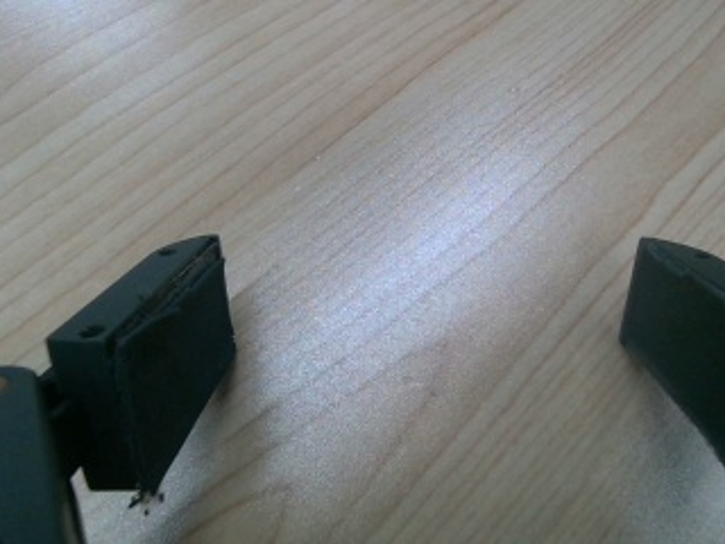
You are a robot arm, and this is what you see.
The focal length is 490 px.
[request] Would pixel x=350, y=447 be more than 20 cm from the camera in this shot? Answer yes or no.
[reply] no
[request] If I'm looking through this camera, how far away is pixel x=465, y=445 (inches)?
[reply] 3.6 in
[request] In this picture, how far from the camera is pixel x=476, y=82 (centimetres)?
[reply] 13.0 cm
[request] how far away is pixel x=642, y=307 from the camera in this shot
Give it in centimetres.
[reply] 8.5 cm
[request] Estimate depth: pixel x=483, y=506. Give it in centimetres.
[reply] 8.8 cm
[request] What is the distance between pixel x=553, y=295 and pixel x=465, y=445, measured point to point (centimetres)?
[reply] 3.7 cm
